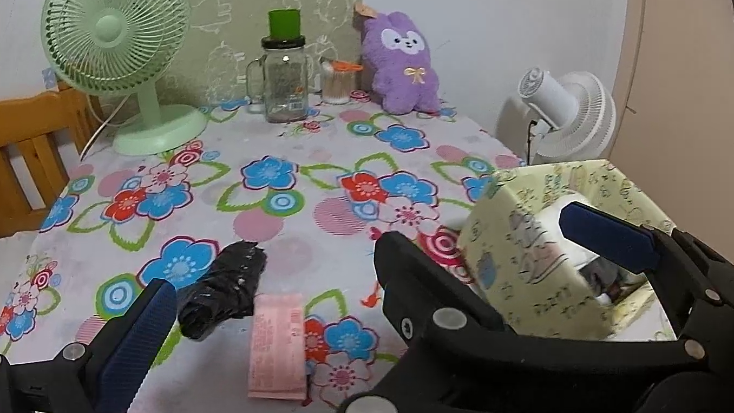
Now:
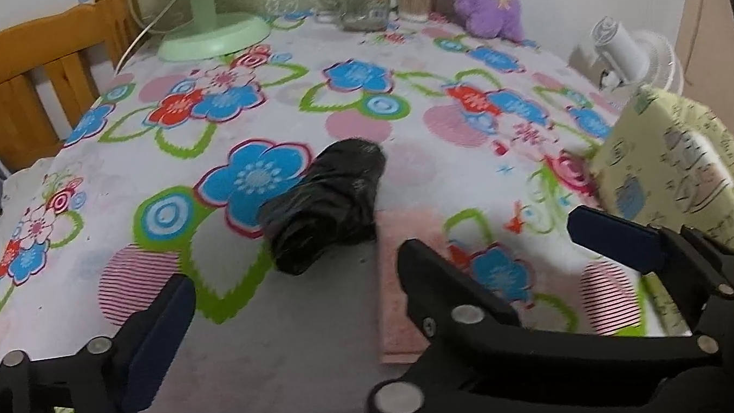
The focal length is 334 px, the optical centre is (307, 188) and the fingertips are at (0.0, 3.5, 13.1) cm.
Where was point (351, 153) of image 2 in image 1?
[237, 254]
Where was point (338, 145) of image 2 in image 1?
[231, 247]
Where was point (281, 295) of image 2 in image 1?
[188, 353]
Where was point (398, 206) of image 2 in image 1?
[274, 290]
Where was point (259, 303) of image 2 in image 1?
[175, 357]
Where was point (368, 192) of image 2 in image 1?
[247, 284]
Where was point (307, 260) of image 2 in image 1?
[198, 331]
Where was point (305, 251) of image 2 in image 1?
[194, 326]
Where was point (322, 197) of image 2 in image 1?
[203, 293]
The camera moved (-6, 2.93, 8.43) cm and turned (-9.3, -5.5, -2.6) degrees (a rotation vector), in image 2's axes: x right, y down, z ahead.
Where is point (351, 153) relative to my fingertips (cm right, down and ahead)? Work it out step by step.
Match in image 1: (237, 254)
Lens distortion: small
Without the rotation = (237, 254) rotated by (9.3, 5.5, 2.6) degrees = (269, 196)
Shift in x = 269 - 351 = -82 px
Pixels from centre = 269 - 307 = -38 px
Depth = (focal length * move right - pixels from centre * move ahead) / shift = (334 * (-6) - (-38) * 8.43) / (-82) = (-2004 - (-320.34)) / (-82) = -1683.66 / (-82) = 20.5 cm
Right of the camera = (x - centre x) * depth / focal length = (351 - 307) * 20.5 / 334 = 2.7 cm
Down from the camera = (y - centre y) * depth / focal length = (153 - 188) * 20.5 / 334 = -2.1 cm
From the fingertips = (right, down, depth) - fingertips = (2.7, -2.1, 20.5) - (0.0, 3.5, 13.1) = (2.7, -5.6, 7.4) cm
Would closing now pinch that exact spot? no
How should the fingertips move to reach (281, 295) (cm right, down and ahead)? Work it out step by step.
Match in image 1: (188, 353)
Lens distortion: too large to triangulate
Depth by eye: about 16.5 cm
Right of the camera: about -1.4 cm
Down from the camera: about 5.5 cm
From the fingertips = (right, down, depth) - fingertips = (-1.4, 5.5, 16.5) - (0.0, 3.5, 13.1) = (-1.4, 2.0, 3.4) cm
Would closing now pinch that exact spot? no
